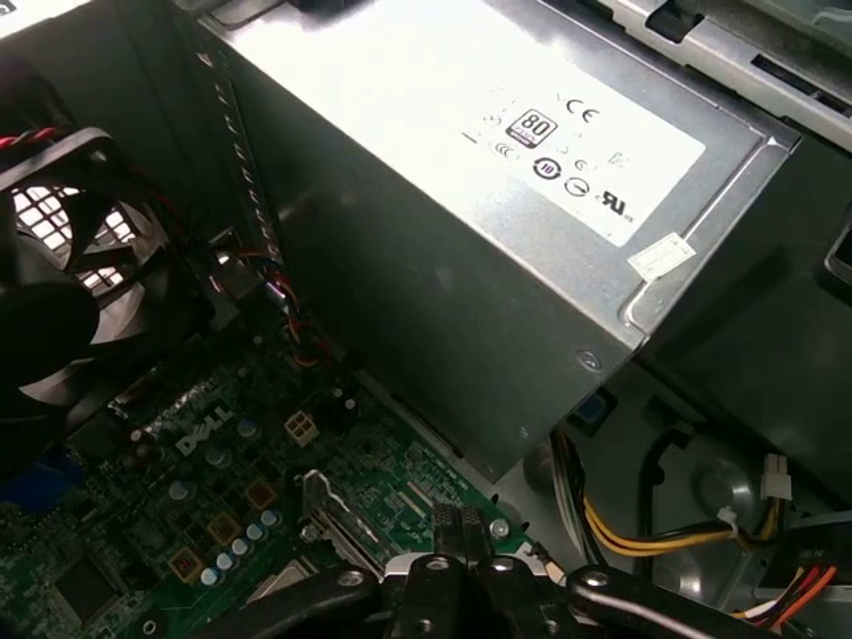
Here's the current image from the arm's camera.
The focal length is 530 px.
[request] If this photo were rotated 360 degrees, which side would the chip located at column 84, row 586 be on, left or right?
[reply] Left.
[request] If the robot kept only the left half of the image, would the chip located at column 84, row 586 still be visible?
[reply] Yes.
